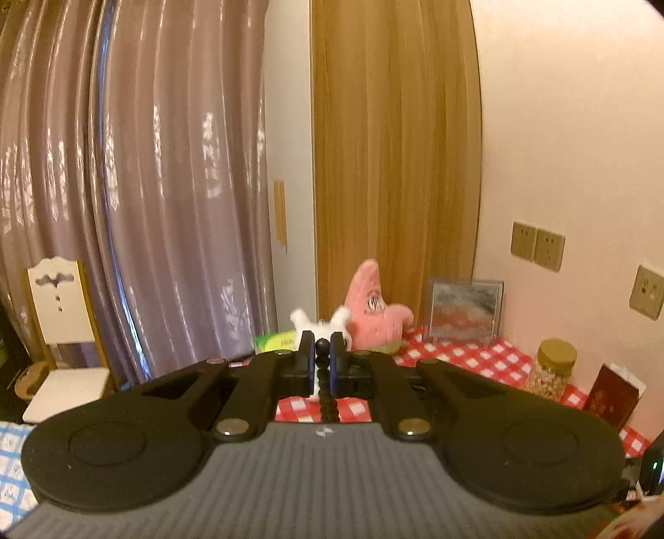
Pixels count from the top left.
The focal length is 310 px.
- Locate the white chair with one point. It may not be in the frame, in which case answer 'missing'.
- 62,331
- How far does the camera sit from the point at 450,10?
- From the viewpoint of this photo, the point at 450,10 is 62.0 cm away.
